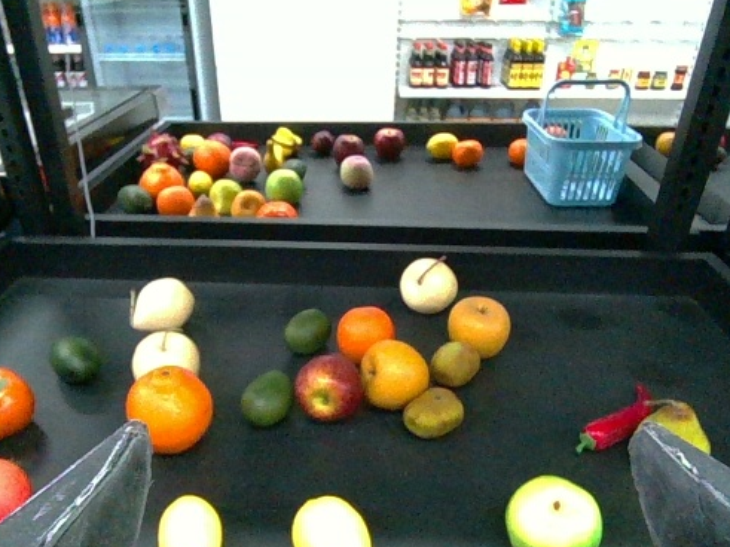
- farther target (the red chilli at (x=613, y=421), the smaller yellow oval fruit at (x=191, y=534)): the red chilli
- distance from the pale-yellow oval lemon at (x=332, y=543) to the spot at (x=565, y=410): 15 inches
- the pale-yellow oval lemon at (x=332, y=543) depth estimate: 20 inches
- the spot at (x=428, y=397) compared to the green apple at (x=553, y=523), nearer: the green apple at (x=553, y=523)
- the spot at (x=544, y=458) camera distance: 26 inches
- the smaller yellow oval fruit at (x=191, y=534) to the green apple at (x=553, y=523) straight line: 13 inches
